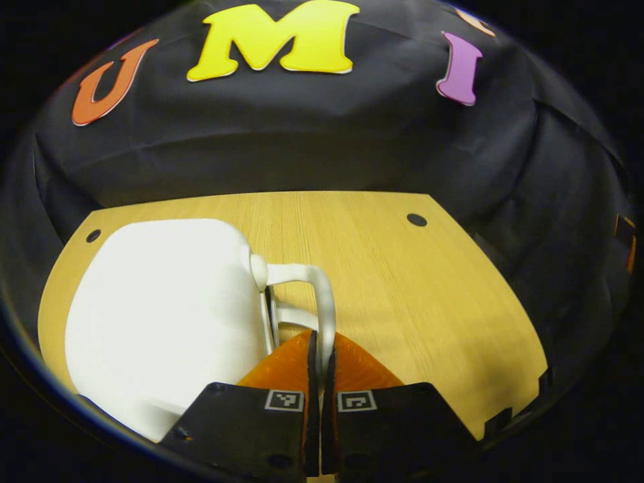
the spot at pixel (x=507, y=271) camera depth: 0.573m
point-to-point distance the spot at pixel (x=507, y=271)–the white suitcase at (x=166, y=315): 0.936m
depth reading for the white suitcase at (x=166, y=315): 0.098m
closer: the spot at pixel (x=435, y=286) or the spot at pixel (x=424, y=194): The spot at pixel (x=435, y=286)
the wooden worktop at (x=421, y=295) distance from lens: 0.323m
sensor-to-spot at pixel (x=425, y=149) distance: 0.470m
